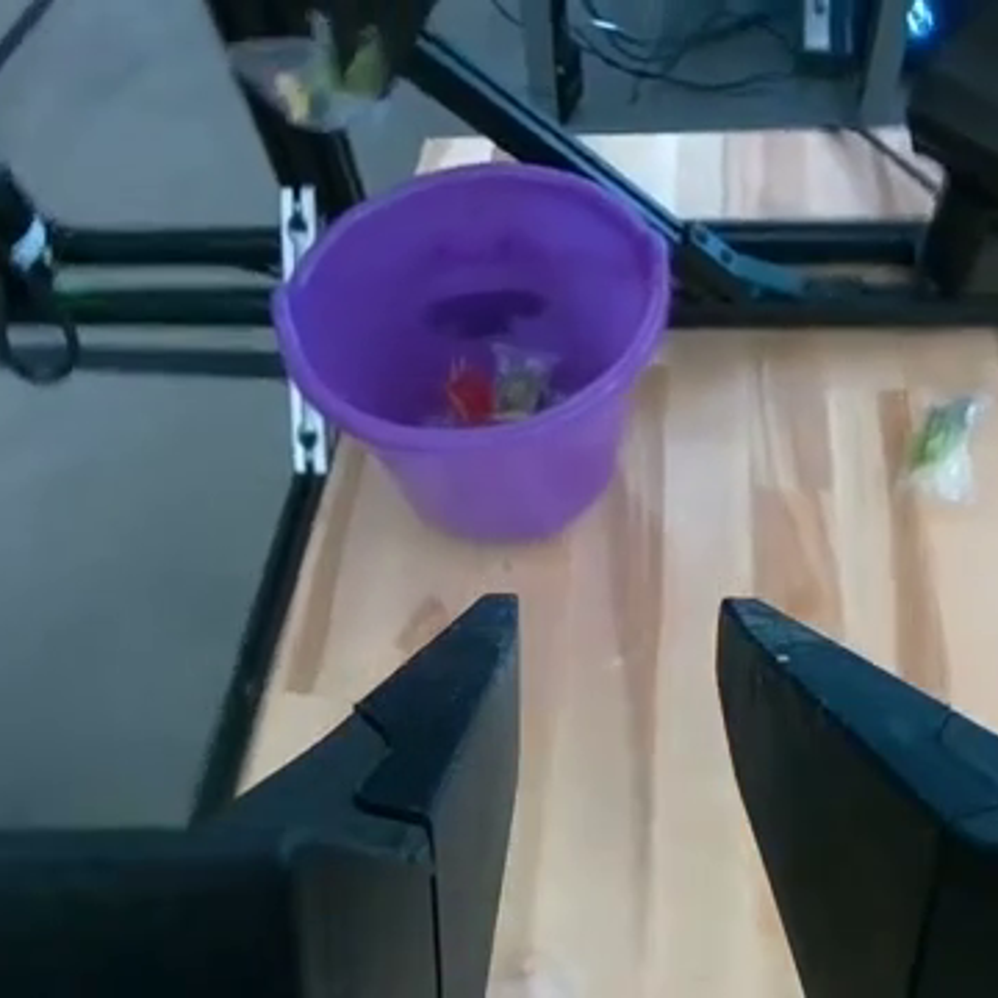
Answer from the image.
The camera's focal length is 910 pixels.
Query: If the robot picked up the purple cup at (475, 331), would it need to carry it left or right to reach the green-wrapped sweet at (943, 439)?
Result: right
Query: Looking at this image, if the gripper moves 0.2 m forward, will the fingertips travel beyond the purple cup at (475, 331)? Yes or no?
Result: no
